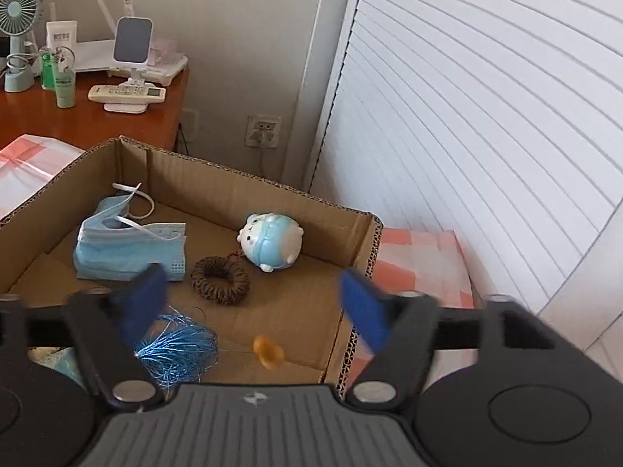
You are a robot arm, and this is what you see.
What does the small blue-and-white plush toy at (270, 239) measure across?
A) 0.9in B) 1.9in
B
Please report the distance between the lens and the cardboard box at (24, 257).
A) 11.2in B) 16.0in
A
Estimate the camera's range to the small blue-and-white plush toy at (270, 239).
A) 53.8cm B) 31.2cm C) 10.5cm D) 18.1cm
B
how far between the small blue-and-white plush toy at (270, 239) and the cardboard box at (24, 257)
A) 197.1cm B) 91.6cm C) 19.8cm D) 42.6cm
C
